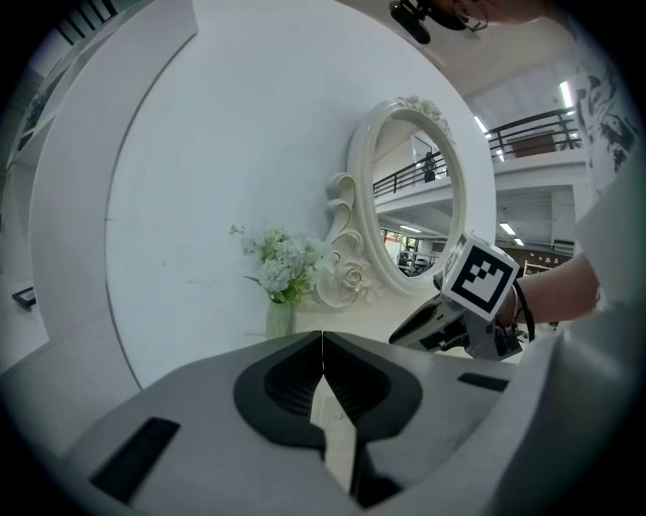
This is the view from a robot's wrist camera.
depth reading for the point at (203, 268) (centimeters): 30.9
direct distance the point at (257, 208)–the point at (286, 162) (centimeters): 13.1
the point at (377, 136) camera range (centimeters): 32.1
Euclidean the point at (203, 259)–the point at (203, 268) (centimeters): 2.2
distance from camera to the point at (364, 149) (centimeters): 31.6
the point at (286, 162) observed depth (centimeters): 32.9
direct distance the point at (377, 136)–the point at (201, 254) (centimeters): 52.4
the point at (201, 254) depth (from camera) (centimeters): 30.4
